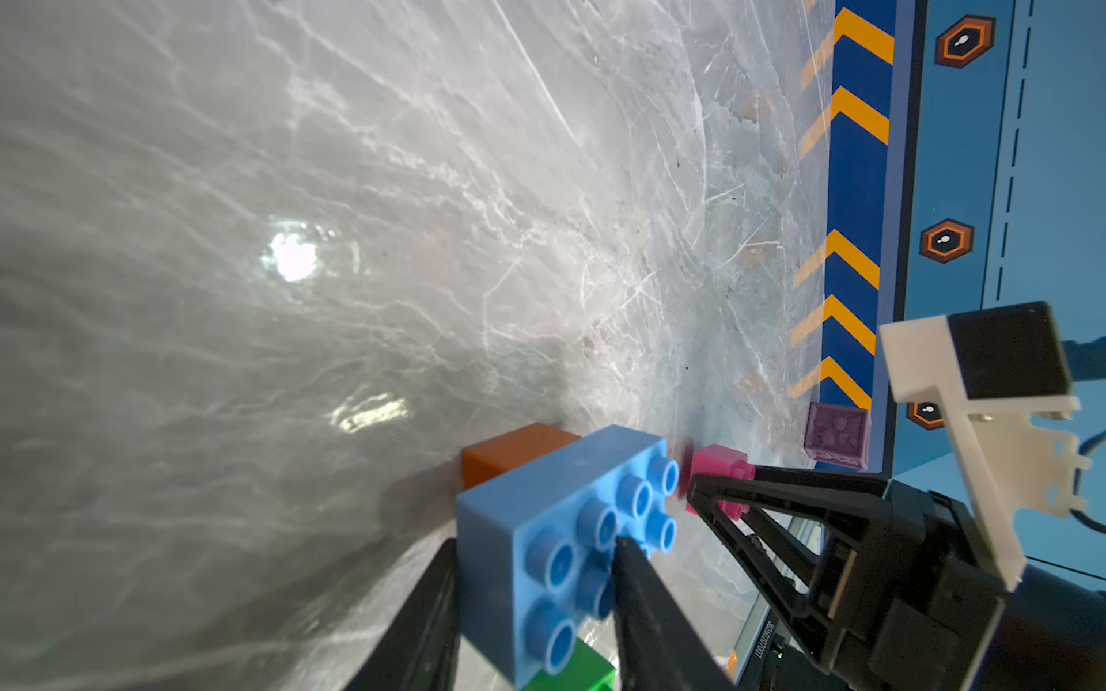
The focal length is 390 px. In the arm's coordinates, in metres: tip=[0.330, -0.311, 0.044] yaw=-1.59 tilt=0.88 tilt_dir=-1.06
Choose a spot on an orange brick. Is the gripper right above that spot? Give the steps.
Orange brick: pixel (508, 448)
Going straight down, the gripper lands at: (541, 558)
Error right in the picture ≈ 0.008 m, ignoring height (the point only appears left of the landing spot because of the viewpoint)
Error up in the picture ≈ 0.019 m
Picture right, in the arm's axes = (cos(yaw), sin(yaw)) = (cos(-1.59), sin(-1.59)) = (-0.019, -1.000)
Picture up, in the arm's axes = (-sin(yaw), cos(yaw)) = (1.000, -0.019)
Move = error right × picture right + error up × picture up = 0.008 × (-0.019, -1.000) + 0.019 × (1.000, -0.019) = (0.019, -0.008) m
Target = tip + move = (0.330, -0.311) + (0.019, -0.008) = (0.349, -0.319) m
Length of the move = √(0.019² + (-0.008)²) = 0.021 m
Lined up (within 0.02 m)? 0.021 ≥ 0.02, so no
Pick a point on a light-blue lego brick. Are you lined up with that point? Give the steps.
Light-blue lego brick: pixel (539, 516)
Going straight down, the gripper lands at: (541, 558)
Error right in the picture ≈ -0.011 m
Error up in the picture ≈ 0.018 m
Picture right, in the arm's axes = (cos(yaw), sin(yaw)) = (cos(-1.59), sin(-1.59)) = (-0.019, -1.000)
Picture up, in the arm's axes = (-sin(yaw), cos(yaw)) = (1.000, -0.019)
Move = error right × picture right + error up × picture up = -0.011 × (-0.019, -1.000) + 0.018 × (1.000, -0.019) = (0.018, 0.011) m
Target = tip + move = (0.330, -0.311) + (0.018, 0.011) = (0.348, -0.300) m
Length of the move = √(0.018² + 0.011²) = 0.021 m
Lined up (within 0.02 m)? 0.021 ≥ 0.02, so no
